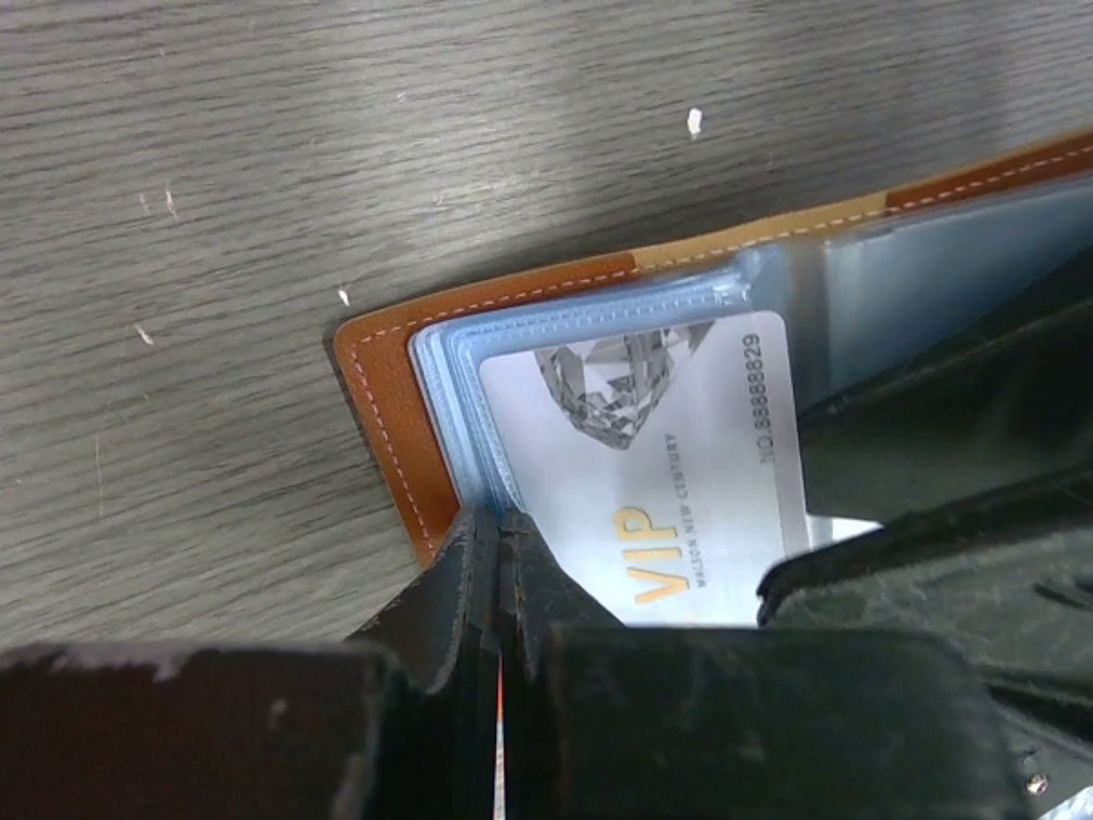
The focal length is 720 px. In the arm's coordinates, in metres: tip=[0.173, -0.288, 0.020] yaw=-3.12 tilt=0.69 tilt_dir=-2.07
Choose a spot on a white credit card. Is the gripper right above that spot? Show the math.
White credit card: at (657, 475)
Where the gripper would land: (482, 513)
Gap right in the image: about 0.026 m
Gap up in the image: about 0.014 m
Image right, in the arm's axes = (cos(yaw), sin(yaw)) = (cos(-3.12), sin(-3.12)) = (-1.000, -0.022)
Image up, in the arm's axes = (-sin(yaw), cos(yaw)) = (0.022, -1.000)
Move = gap right * image right + gap up * image up = 0.026 * (-1.000, -0.022) + 0.014 * (0.022, -1.000) = (-0.026, -0.015) m
New position = tip + move = (0.173, -0.288) + (-0.026, -0.015) = (0.147, -0.303) m
Length of the move = sqrt((-0.026)^2 + (-0.015)^2) = 0.030 m
Lined up (within 0.02 m)? 0.030 >= 0.02, so no
